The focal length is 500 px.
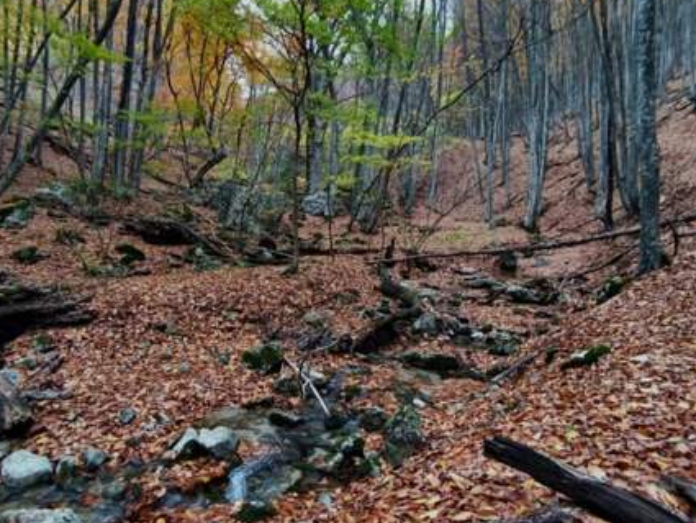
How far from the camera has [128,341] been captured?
22.2ft

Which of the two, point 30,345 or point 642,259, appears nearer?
point 30,345

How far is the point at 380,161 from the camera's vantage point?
11.0m

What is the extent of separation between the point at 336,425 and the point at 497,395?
1.72 m

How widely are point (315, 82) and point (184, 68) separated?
37.6 ft

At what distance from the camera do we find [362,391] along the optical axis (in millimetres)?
6116

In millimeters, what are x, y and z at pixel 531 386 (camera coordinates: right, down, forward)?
(1866, 1271, 5177)

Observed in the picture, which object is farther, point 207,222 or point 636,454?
point 207,222

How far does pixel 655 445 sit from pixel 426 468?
1550 millimetres

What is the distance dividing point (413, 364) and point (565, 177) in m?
17.7

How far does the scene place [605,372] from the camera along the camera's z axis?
15.5 feet

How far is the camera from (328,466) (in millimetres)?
4467

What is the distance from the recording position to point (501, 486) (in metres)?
3.14

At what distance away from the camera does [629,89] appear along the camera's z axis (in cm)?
1447

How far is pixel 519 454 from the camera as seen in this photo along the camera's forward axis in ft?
8.87

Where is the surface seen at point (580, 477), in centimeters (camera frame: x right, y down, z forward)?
(117, 109, 256)

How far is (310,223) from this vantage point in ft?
60.8

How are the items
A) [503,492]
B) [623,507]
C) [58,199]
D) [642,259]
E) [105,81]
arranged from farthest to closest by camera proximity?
[105,81]
[58,199]
[642,259]
[503,492]
[623,507]

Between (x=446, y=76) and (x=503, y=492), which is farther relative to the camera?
(x=446, y=76)

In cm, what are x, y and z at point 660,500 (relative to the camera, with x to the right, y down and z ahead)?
(159, 122, 261)

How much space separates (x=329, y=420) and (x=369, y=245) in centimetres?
939

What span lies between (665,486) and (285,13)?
25.2 feet

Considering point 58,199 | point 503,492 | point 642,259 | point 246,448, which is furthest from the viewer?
point 58,199
